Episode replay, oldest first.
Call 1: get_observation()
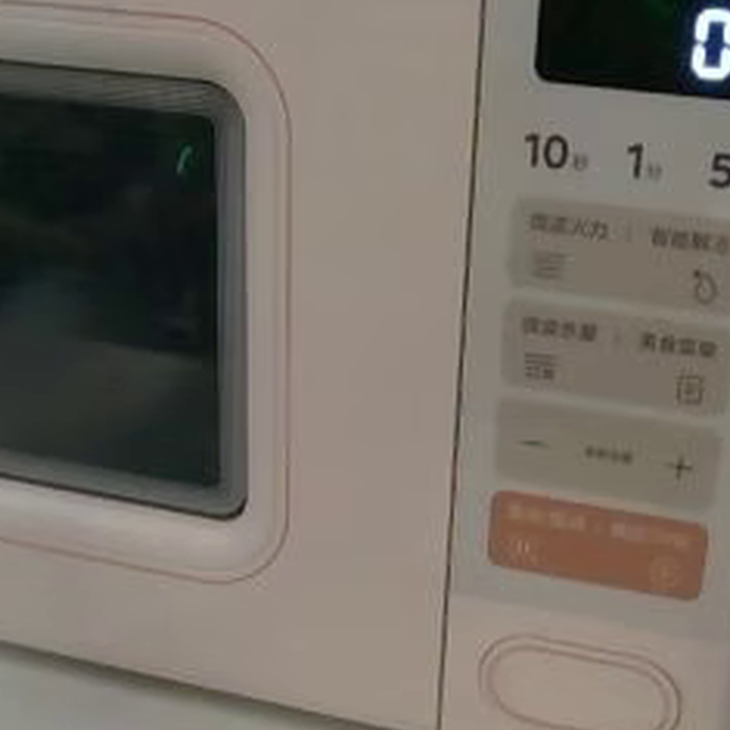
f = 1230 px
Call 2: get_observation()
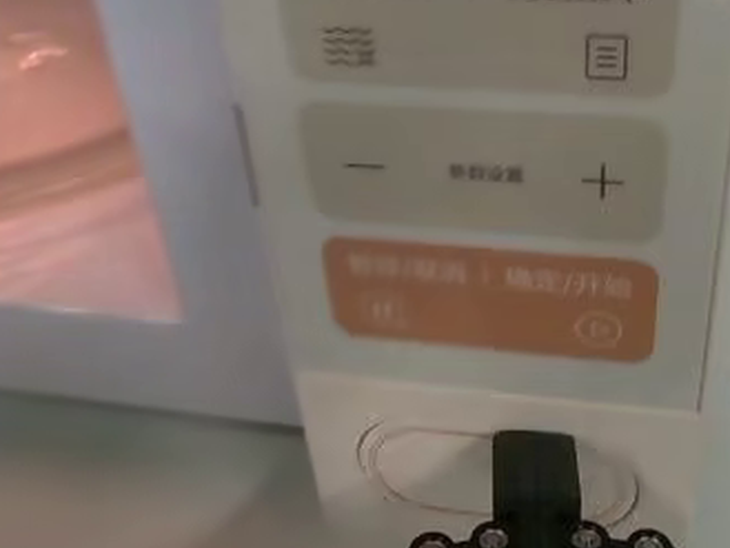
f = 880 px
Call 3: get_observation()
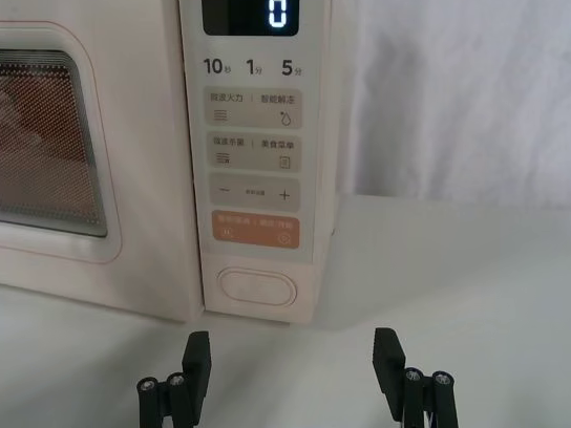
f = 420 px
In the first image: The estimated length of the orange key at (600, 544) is 58mm.
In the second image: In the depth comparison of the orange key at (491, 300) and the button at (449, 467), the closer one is the orange key.
